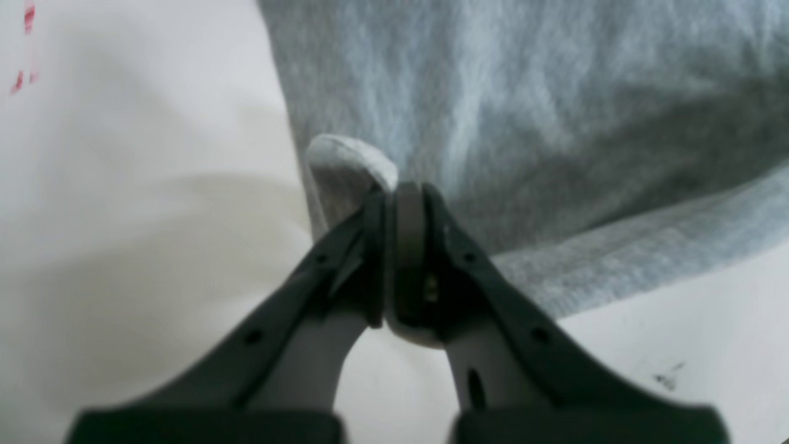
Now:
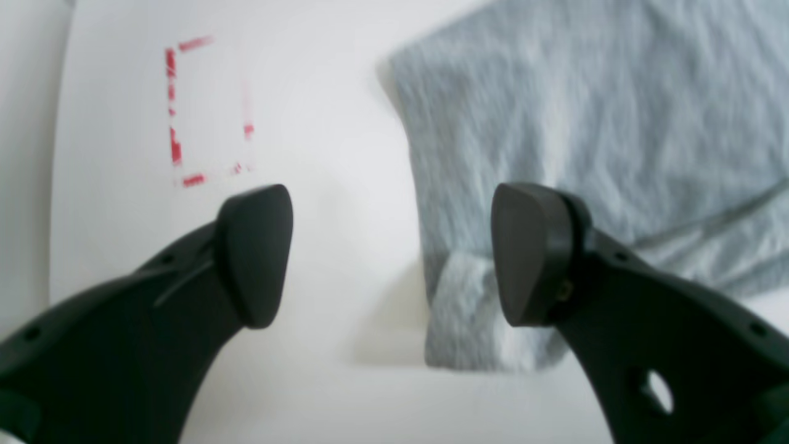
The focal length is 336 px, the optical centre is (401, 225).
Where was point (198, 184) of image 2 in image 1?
out of view
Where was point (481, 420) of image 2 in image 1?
[383, 383]
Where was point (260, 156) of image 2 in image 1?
[51, 60]
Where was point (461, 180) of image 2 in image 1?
[348, 95]
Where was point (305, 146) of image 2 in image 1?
[115, 42]
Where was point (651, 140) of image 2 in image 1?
[605, 31]
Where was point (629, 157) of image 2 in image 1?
[573, 58]
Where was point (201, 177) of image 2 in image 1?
out of view
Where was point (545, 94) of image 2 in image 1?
out of view
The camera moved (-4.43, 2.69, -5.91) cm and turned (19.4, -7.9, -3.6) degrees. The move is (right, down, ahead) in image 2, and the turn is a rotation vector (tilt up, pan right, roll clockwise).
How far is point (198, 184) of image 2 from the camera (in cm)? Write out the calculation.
In image 1: out of view, so can't triangulate
Depth ≈ 30.6 cm
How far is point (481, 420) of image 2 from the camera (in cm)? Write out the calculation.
In image 1: (383, 383)
Lens distortion: small
Without the rotation = (383, 383) rotated by (-19.4, 7.9, 3.6) degrees = (414, 556)
Parallax in y = 556 − 420 = 136 px
Pixels from centre = 556 − 225 = 331 px
Depth = (focal length × move down − pixels from centre × move ahead) / parallax = (336 × 2.69 − 331 × (-5.91)) / 136 = (903.84 − (-1956.21)) / 136 = 2860.05 / 136 = 21.0 cm
